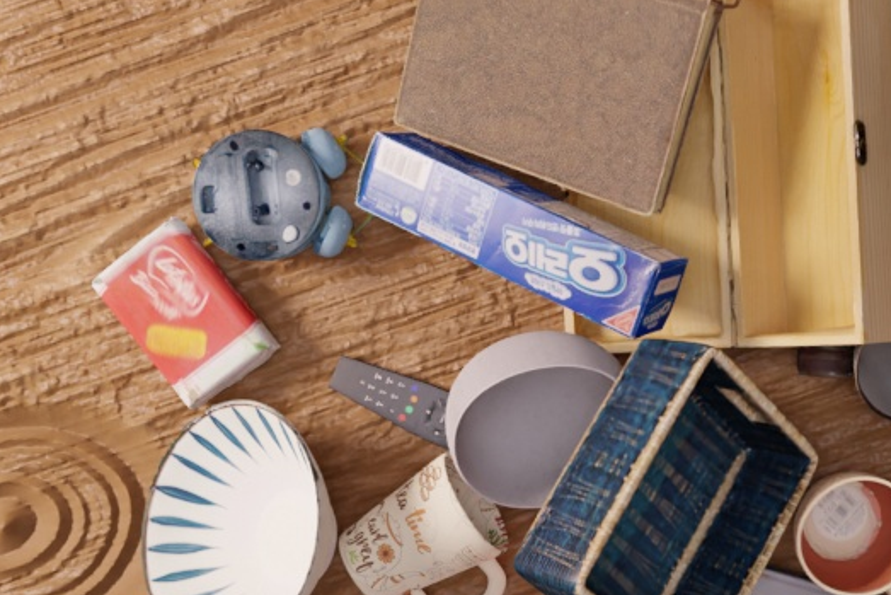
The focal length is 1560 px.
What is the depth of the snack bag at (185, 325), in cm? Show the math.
Edge pixels: (132, 247), (236, 382)
Physical span ≈ 12.0 cm
Span in pixels = √((236 - 132)² + (382 - 247)²) = 170 px
Distance from the camera = focal length × physical span / span in pixels = 1560 × 12.0 / 170 = 110.1 cm
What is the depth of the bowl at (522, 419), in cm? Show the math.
Edge pixels: (569, 332), (476, 492)
Physical span ≈ 12.7 cm
Span in pixels = √((569 - 476)² + (492 - 332)²) = 185 px
Distance from the camera = focal length × physical span / span in pixels = 1560 × 12.7 / 185 = 107.1 cm
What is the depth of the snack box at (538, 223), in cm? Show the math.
Edge pixels: (364, 160), (673, 305)
Physical span ≈ 22.8 cm
Span in pixels = √((673 - 364)² + (305 - 160)²) = 341 px
Distance from the camera = focal length × physical span / span in pixels = 1560 × 22.8 / 341 = 104.3 cm
